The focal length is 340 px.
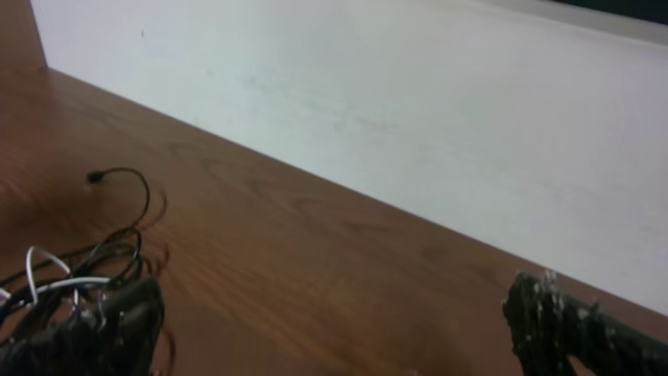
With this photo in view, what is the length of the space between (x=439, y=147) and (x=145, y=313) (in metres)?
0.546

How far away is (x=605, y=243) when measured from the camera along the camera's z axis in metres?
0.533

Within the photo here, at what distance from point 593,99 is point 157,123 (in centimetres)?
78.6

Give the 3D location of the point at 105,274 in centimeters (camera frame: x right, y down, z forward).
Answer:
(-27.5, 10.8, 41.1)

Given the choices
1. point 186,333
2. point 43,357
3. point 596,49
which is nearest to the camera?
point 43,357

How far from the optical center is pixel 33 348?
2.36 inches

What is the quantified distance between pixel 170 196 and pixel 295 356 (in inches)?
13.07

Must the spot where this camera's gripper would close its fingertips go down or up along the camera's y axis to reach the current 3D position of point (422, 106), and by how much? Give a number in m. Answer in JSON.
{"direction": "up", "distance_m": 0.165}

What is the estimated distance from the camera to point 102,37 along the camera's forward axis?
2.505ft

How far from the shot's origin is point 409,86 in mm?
542

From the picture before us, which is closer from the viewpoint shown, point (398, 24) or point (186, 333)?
point (186, 333)

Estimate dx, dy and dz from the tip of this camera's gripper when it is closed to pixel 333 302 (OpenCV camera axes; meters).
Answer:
(0.004, 0.116, 0.346)

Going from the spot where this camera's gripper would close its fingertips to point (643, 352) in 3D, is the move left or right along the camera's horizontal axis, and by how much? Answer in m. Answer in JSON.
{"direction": "right", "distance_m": 0.056}

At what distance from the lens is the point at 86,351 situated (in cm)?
6.5

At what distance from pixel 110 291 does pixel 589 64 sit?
661 mm

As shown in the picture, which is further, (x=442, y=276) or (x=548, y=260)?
(x=548, y=260)

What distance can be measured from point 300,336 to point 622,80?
0.518 metres

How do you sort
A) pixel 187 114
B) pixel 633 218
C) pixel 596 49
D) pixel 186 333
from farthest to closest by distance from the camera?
pixel 187 114 > pixel 633 218 > pixel 596 49 > pixel 186 333

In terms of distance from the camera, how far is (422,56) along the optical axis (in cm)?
51.5

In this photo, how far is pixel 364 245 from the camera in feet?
1.760

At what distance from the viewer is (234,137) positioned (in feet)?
2.429

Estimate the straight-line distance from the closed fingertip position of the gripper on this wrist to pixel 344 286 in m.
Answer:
0.384

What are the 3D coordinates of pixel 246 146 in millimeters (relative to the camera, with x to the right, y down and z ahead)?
(-182, -86, 735)

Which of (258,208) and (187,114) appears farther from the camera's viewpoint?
(187,114)

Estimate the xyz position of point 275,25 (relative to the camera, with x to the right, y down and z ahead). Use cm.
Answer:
(-9.7, -27.9, 58.6)

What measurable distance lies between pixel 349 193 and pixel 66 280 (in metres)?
0.438

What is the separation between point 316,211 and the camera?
0.588m
